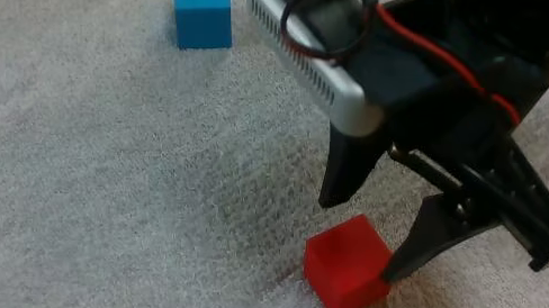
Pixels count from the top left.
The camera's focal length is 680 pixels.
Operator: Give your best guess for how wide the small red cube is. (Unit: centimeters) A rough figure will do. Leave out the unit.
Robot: 5
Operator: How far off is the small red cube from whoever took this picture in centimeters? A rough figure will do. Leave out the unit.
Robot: 39
